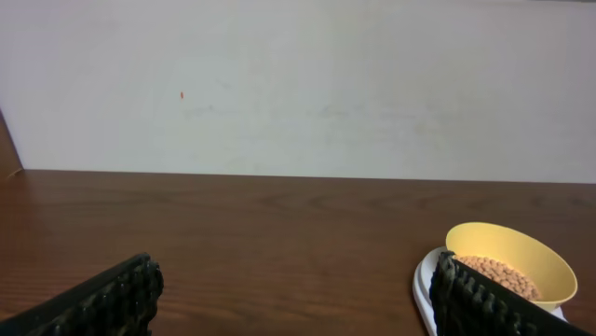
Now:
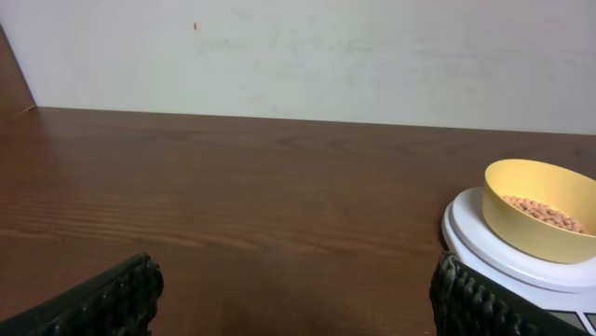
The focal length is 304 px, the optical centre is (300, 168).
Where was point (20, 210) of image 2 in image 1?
[2, 287]
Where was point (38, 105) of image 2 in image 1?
[25, 167]
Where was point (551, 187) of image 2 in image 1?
[506, 247]
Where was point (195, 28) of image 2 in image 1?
[181, 97]
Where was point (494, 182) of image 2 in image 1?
[455, 243]
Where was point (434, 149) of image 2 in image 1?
[407, 204]
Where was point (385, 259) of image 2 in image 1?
[361, 323]
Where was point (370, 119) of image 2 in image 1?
[347, 174]
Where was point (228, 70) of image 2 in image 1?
[213, 133]
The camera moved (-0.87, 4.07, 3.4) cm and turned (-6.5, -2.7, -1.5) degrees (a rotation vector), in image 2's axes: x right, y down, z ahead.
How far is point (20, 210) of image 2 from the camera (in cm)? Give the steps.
Match in image 1: (2, 287)
Lens distortion: small
Without the rotation = (2, 287) rotated by (6.5, 2.7, 1.5) degrees = (36, 238)
Disparity in y = 238 − 210 = 28 px
Pixels from centre = 238 − 168 = 70 px
Depth = (focal length × move down − pixels from centre × move ahead) ÷ disparity = (304 × 4.07 − 70 × 3.4) ÷ 28 = (1237.28 − 238) ÷ 28 = 999.28 ÷ 28 = 35.7 cm
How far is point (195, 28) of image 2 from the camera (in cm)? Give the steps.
Match in image 1: (181, 97)
Lens distortion: small
Without the rotation = (181, 97) rotated by (6.5, 2.7, 1.5) degrees = (196, 58)
Disparity in y = 58 − 28 = 30 px
Pixels from centre = 58 − 168 = -110 px
Depth = (focal length × move down − pixels from centre × move ahead) ÷ disparity = (304 × 4.07 − (-110) × 3.4) ÷ 30 = (1237.28 − (-374)) ÷ 30 = 1611.28 ÷ 30 = 53.7 cm
